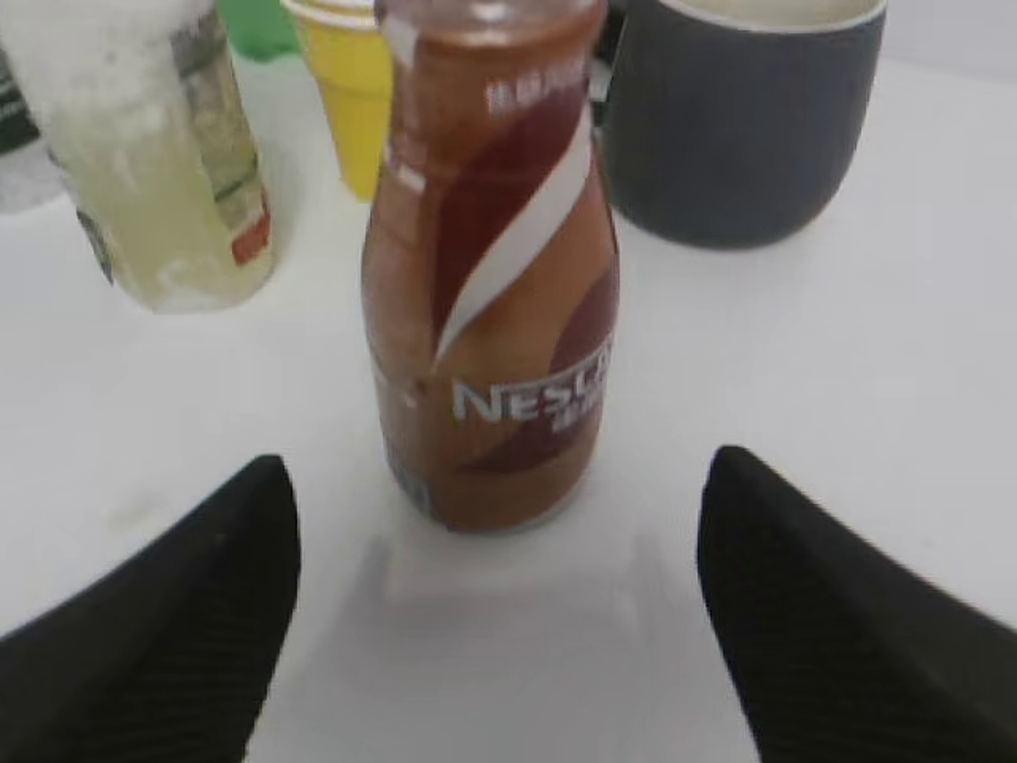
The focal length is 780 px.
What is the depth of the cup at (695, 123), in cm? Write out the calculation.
Actual span ≈ 8.4 cm
Opposite edges: (604, 123), (862, 123)
Span in the image = 862 − 604 = 258 px
Distance = focal length × actual span ÷ span in the image = 780 × 8.4 ÷ 258 = 25.4 cm
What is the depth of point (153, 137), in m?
0.206
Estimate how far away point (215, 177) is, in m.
0.224
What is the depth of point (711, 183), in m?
0.253
